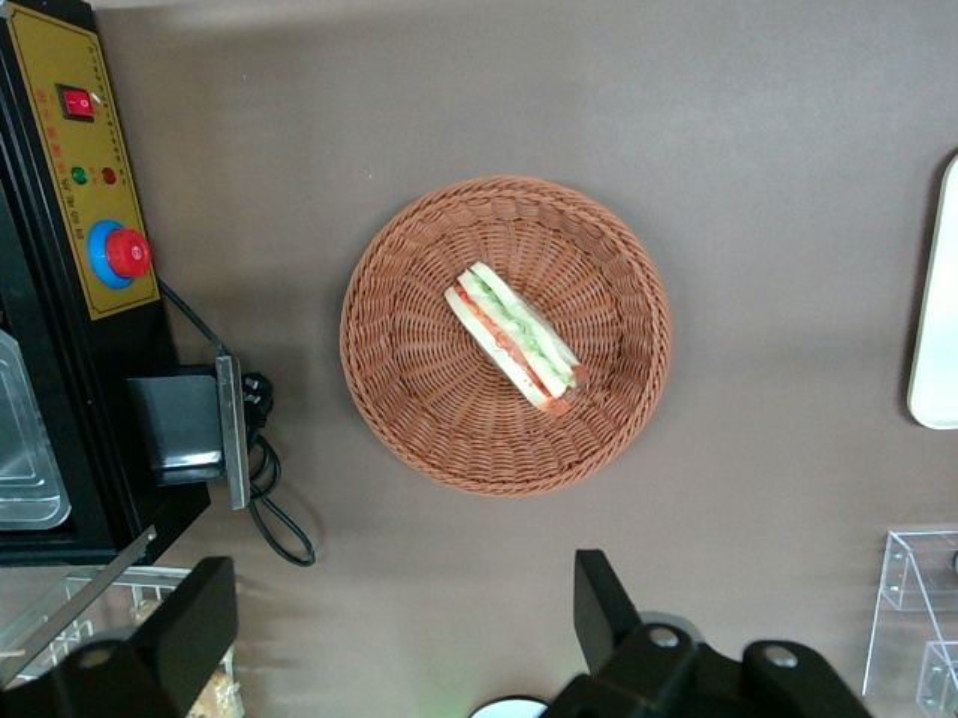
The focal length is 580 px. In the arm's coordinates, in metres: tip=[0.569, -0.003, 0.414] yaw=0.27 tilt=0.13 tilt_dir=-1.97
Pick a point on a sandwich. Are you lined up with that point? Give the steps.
Sandwich: at (517, 337)
Spot straight below the gripper: (497, 324)
Error right in the image ≈ 0.016 m
Error up in the image ≈ -0.009 m
Image right, in the arm's axes = (cos(yaw), sin(yaw)) = (cos(0.27), sin(0.27)) = (0.964, 0.267)
Image up, in the arm's axes = (-sin(yaw), cos(yaw)) = (-0.267, 0.964)
Move = error right × image right + error up × image up = 0.016 × (0.964, 0.267) + (-0.009) × (-0.267, 0.964) = (0.018, -0.004) m
New position = tip + move = (0.569, -0.003) + (0.018, -0.004) = (0.587, -0.007) m
Distance to move = √(0.018² + (-0.004)²) = 0.018 m
Lined up (within 0.02 m)? 0.018 < 0.02, so yes
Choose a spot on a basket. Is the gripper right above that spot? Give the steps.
Basket: at (430, 395)
Spot straight below the gripper: (497, 324)
Error right in the image ≈ -0.071 m
Error up in the image ≈ -0.086 m
Image right, in the arm's axes = (cos(yaw), sin(yaw)) = (cos(0.27), sin(0.27)) = (0.964, 0.267)
Image up, in the arm's axes = (-sin(yaw), cos(yaw)) = (-0.267, 0.964)
Move = error right × image right + error up × image up = -0.071 × (0.964, 0.267) + (-0.086) × (-0.267, 0.964) = (-0.045, -0.102) m
New position = tip + move = (0.569, -0.003) + (-0.045, -0.102) = (0.524, -0.105) m
Distance to move = √((-0.045)² + (-0.102)²) = 0.111 m
Lined up (within 0.02 m)? 0.111 ≥ 0.02, so no
